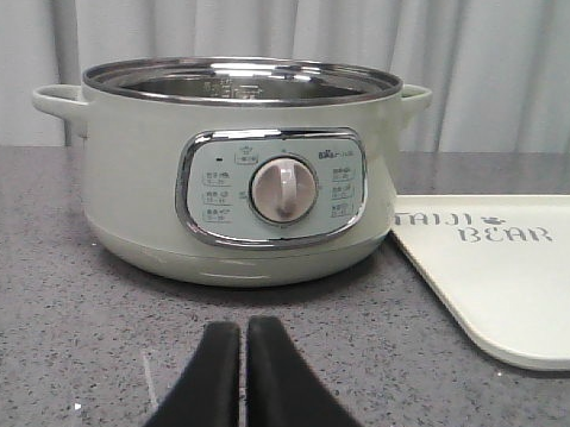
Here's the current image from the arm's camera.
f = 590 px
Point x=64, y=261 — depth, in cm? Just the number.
44.0
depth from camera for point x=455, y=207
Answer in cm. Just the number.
58.6
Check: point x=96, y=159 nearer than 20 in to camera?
Yes
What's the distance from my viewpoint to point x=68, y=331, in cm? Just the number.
35.0
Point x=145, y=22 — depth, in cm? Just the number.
72.8
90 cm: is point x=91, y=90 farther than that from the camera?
No
